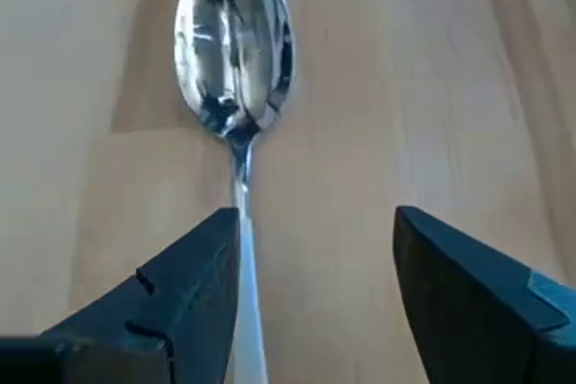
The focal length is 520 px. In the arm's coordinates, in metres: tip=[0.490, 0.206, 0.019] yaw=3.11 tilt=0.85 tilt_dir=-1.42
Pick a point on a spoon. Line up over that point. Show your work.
Spoon: at (231, 40)
Where the gripper would land: (335, 257)
Error right in the image ≈ -0.022 m
Error up in the image ≈ 0.051 m
Image right, in the arm's axes = (cos(yaw), sin(yaw)) = (cos(3.11), sin(3.11)) = (-1.000, 0.032)
Image up, in the arm's axes = (-sin(yaw), cos(yaw)) = (-0.032, -1.000)
Move = error right × image right + error up × image up = -0.022 × (-1.000, 0.032) + 0.051 × (-0.032, -1.000) = (0.020, -0.052) m
New position = tip + move = (0.490, 0.206) + (0.020, -0.052) = (0.510, 0.154) m
Distance to move = √(0.020² + (-0.052)²) = 0.056 m
Already lined up (within 0.02 m)? 0.056 ≥ 0.02, so no
